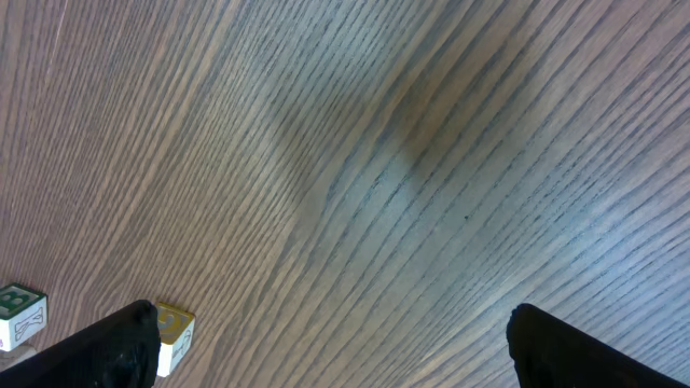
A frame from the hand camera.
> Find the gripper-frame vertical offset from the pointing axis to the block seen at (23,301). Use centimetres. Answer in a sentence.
Shift 10.9 cm down.
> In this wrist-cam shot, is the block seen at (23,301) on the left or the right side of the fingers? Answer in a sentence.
That's left.
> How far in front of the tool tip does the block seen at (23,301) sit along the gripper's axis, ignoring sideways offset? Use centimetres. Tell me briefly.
Roughly 12.7 cm.
